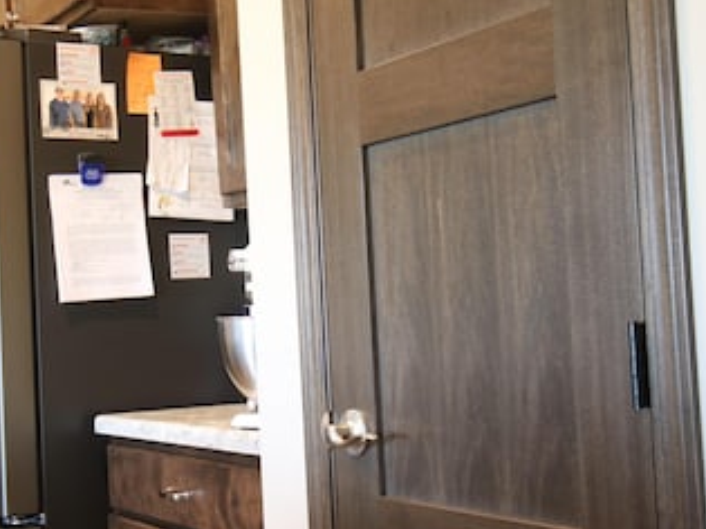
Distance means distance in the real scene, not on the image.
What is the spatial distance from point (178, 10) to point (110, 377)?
0.85m

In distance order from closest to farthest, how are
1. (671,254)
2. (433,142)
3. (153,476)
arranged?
(671,254)
(433,142)
(153,476)

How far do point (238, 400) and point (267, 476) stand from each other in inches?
36.2

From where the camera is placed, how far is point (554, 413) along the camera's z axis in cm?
131

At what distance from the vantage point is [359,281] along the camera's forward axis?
1585mm

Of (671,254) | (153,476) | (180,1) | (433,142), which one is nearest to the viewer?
(671,254)

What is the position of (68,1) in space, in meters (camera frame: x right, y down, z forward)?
(-0.64, -0.59, 2.62)

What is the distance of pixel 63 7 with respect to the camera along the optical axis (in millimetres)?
2650

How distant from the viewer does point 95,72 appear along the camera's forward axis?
250 centimetres

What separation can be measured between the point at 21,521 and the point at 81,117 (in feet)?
2.80

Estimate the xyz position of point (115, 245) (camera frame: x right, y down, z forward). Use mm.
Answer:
(-506, -41, 2488)

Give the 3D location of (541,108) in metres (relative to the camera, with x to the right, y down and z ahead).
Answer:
(0.20, -0.17, 1.31)

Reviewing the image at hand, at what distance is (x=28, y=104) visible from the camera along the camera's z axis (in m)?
2.41

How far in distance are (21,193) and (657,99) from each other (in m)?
1.57

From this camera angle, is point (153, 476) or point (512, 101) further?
point (153, 476)

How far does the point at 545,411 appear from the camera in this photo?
51.9 inches

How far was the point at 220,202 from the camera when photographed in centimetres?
262

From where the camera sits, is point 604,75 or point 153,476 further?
point 153,476

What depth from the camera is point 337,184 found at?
5.30 feet

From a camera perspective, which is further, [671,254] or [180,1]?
[180,1]

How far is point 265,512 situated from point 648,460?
30.5 inches

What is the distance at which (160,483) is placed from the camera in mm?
2209

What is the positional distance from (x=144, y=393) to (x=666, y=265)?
1583 mm
